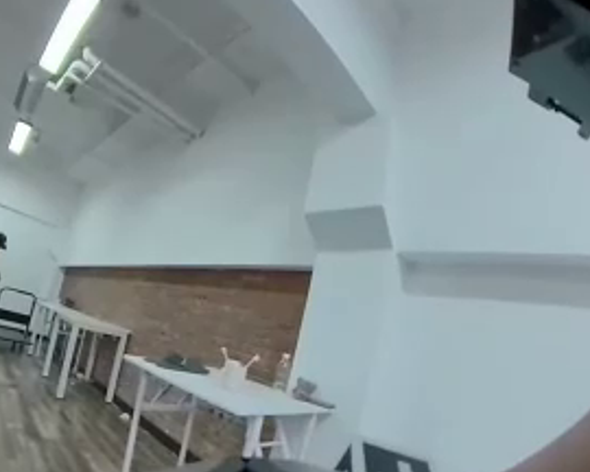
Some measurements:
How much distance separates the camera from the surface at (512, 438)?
Approximately 101.9 cm.
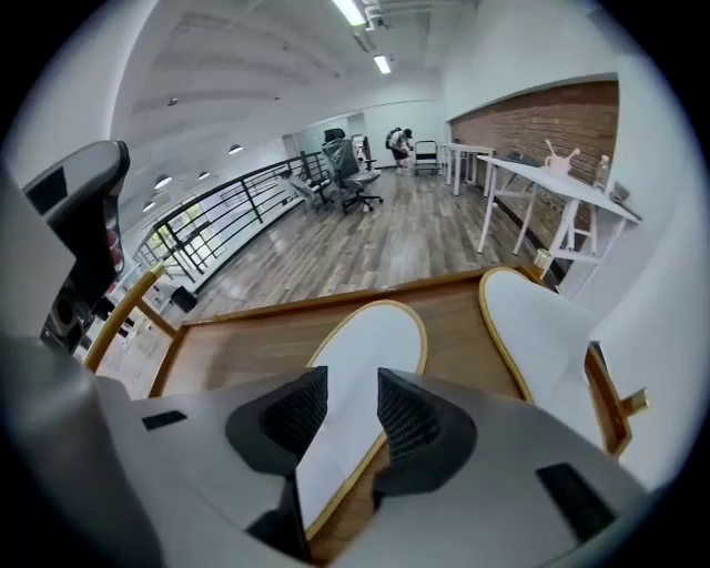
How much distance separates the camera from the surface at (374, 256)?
Approximately 144.7 cm.
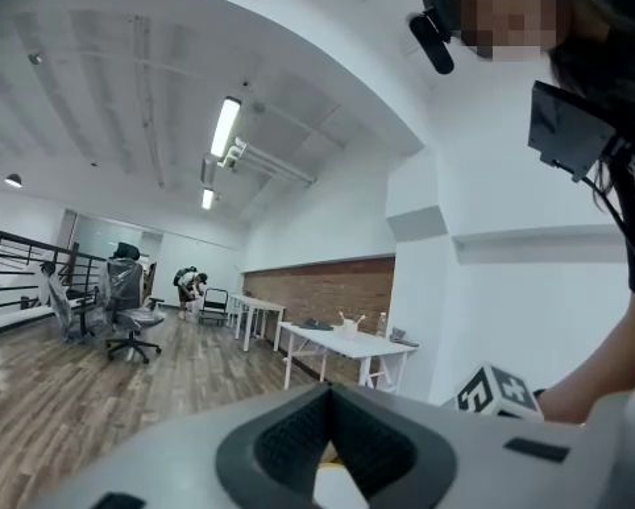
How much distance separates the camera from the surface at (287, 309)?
Approximately 307.1 cm.
